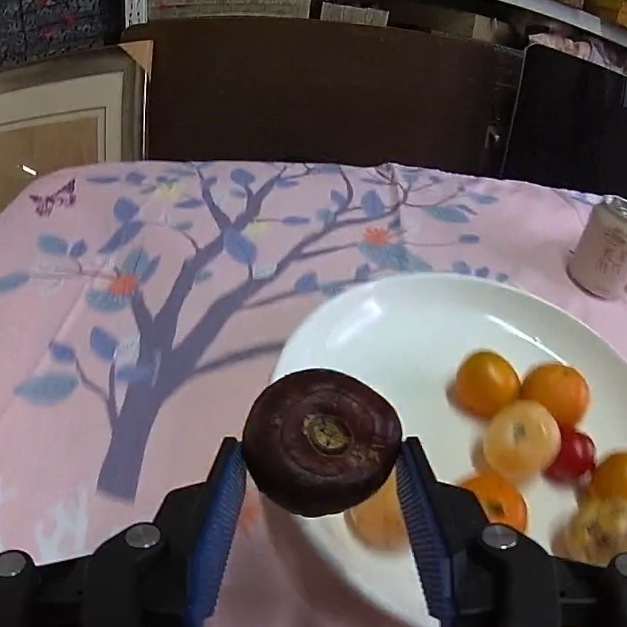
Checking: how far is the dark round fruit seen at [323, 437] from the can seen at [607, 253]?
That's roughly 384 millimeters.
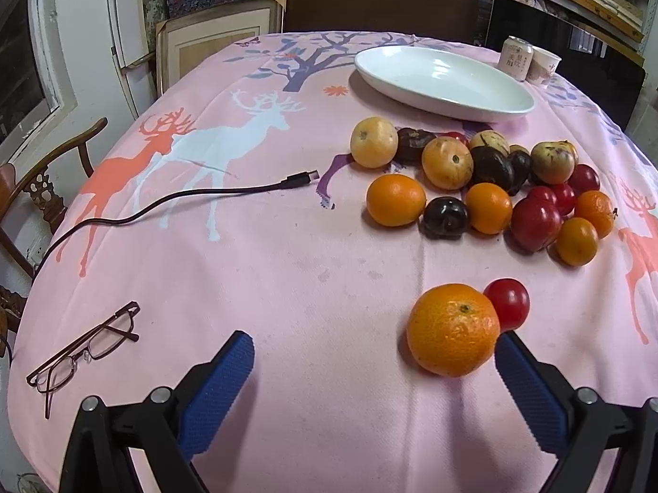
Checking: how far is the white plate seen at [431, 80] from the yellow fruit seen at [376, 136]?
That's roughly 241 millimeters.
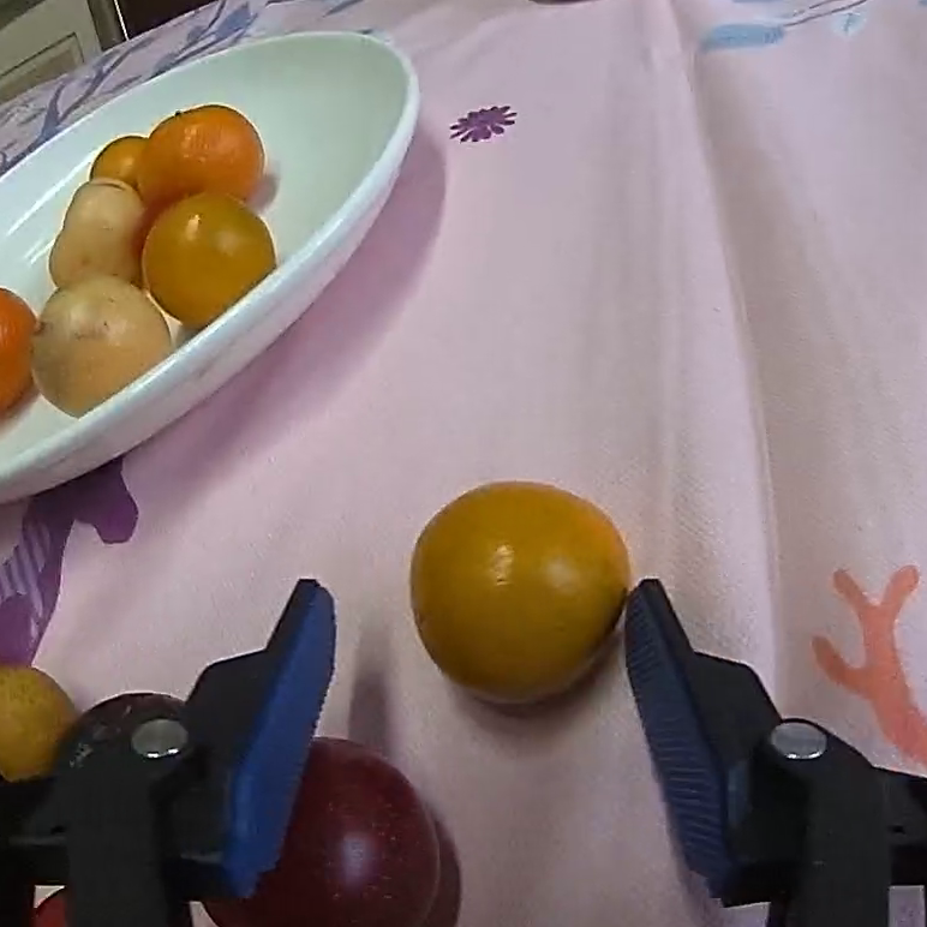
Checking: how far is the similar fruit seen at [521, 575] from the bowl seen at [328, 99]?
That's roughly 229 millimeters.
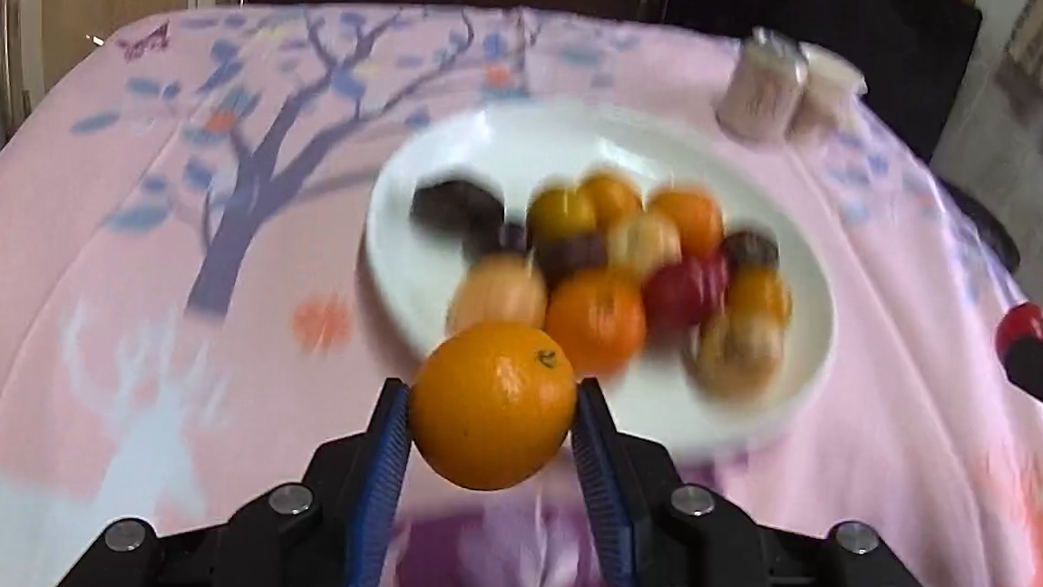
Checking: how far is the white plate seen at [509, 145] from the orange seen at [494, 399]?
That's roughly 267 millimeters.
